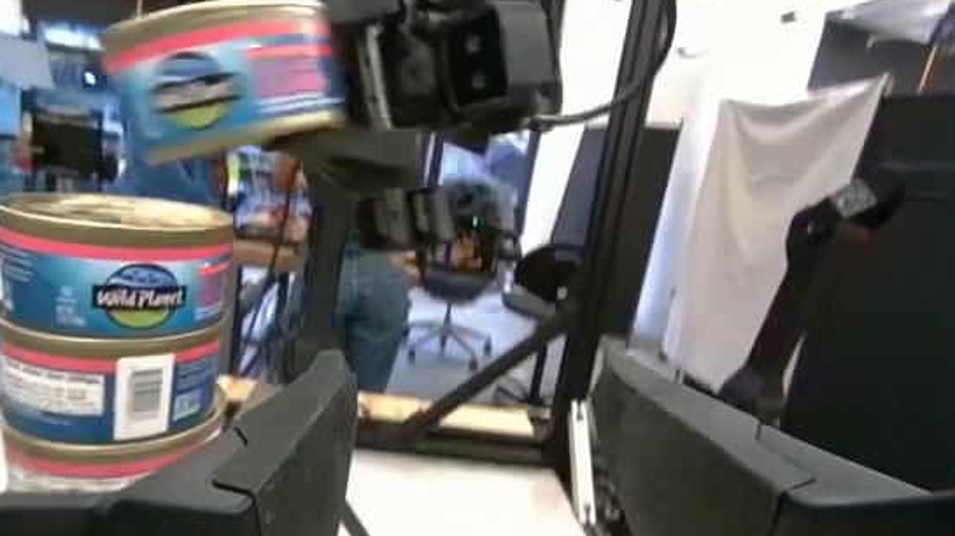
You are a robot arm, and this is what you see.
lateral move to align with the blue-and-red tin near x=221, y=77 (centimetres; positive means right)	-9
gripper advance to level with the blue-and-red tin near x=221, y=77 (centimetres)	15
